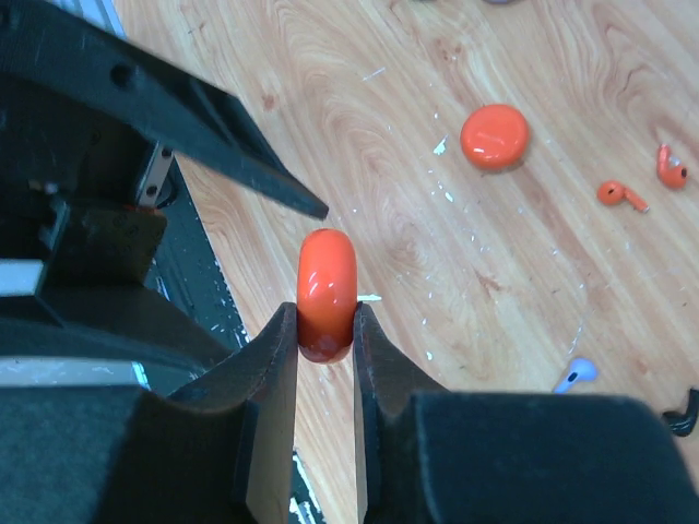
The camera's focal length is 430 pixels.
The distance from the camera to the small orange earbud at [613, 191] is 292 mm.
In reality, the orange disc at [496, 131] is 47 mm wide.
